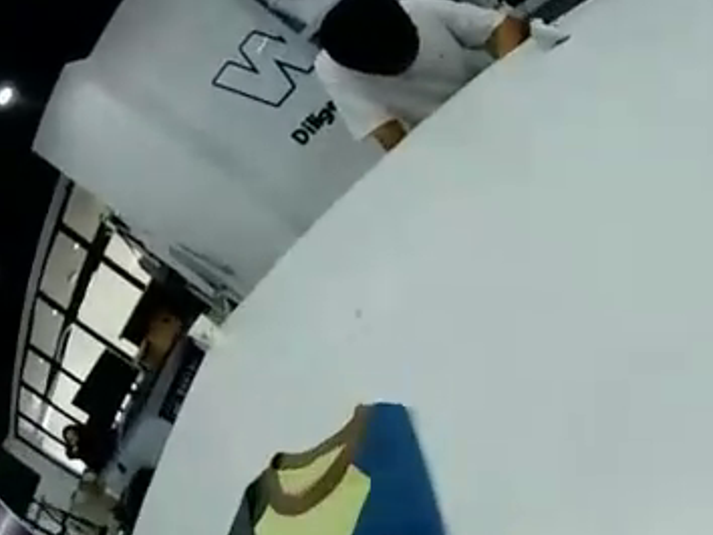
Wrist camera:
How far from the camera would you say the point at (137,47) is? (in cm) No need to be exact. 236 centimetres
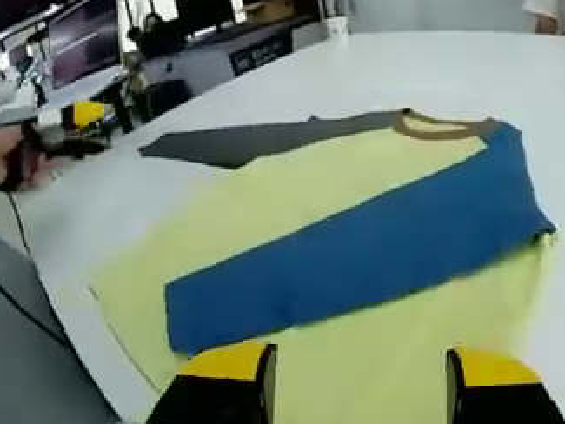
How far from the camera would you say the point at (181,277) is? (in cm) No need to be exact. 32 centimetres
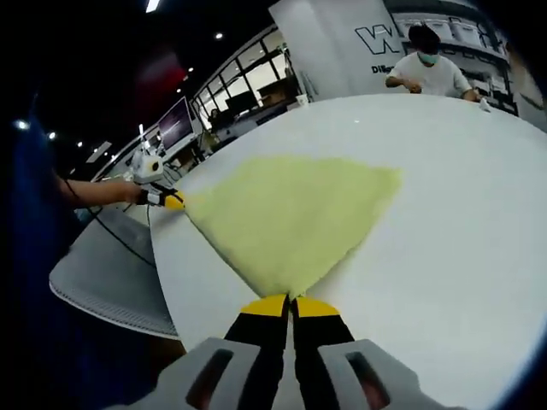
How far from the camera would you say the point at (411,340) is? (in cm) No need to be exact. 7 centimetres
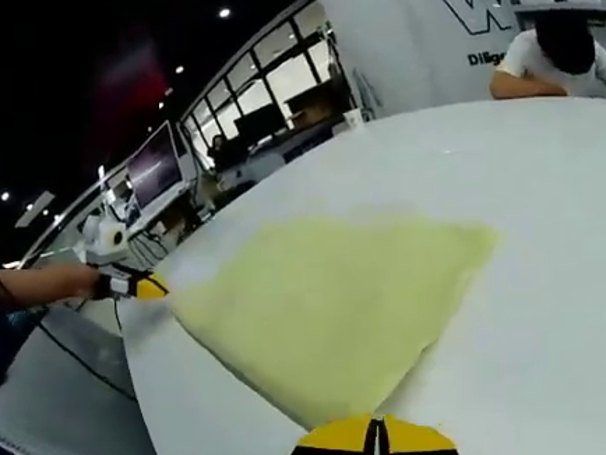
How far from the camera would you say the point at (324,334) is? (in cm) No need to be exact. 22 centimetres
